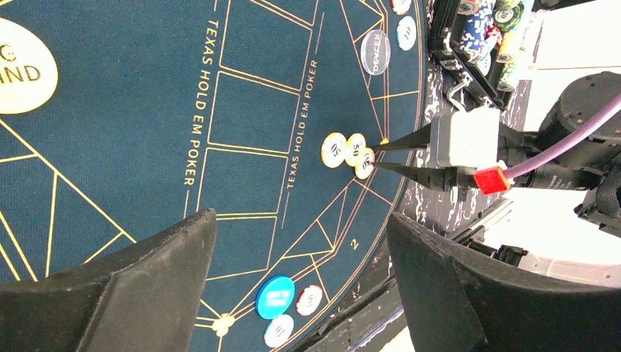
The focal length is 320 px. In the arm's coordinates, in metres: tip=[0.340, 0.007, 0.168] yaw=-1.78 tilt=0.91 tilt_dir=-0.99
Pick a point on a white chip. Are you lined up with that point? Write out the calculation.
White chip: at (309, 301)
Going straight down, the gripper lands at: (181, 163)
Gap right in the picture ≈ 0.138 m
Gap up in the picture ≈ -0.197 m
Picture right, in the arm's axes = (cos(yaw), sin(yaw)) = (cos(-1.78), sin(-1.78)) = (-0.208, -0.978)
Picture up, in the arm's axes = (-sin(yaw), cos(yaw)) = (0.978, -0.208)
Move = gap right × picture right + gap up × picture up = 0.138 × (-0.208, -0.978) + (-0.197) × (0.978, -0.208) = (-0.221, -0.094) m
Goal = tip + move = (0.340, 0.007) + (-0.221, -0.094) = (0.119, -0.087) m
Length of the move = √((-0.221)² + (-0.094)²) = 0.240 m
Lined up (within 0.02 m)? 0.240 ≥ 0.02, so no
